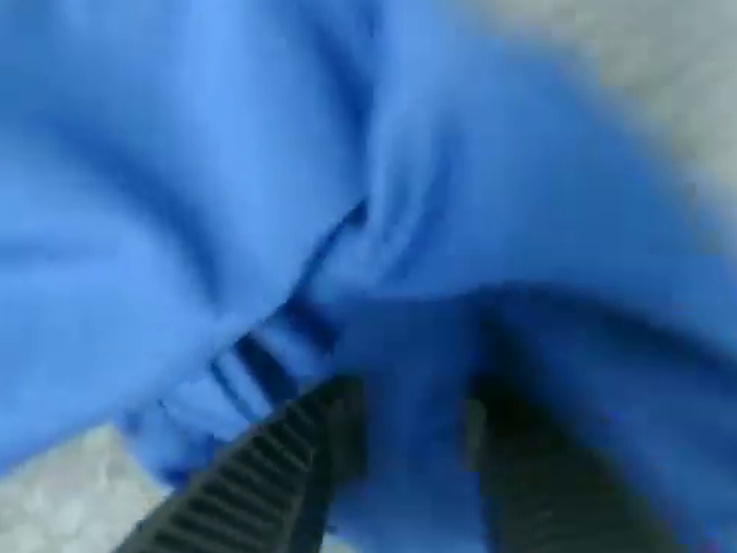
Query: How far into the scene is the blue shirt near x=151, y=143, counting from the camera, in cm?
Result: 15.6 cm
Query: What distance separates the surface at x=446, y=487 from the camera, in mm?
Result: 134 mm
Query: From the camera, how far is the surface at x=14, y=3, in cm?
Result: 16.4 cm
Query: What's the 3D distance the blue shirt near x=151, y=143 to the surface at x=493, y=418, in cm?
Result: 9.7 cm
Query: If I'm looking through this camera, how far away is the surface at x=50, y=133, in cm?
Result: 15.4 cm
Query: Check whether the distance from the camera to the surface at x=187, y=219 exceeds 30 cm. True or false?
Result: False
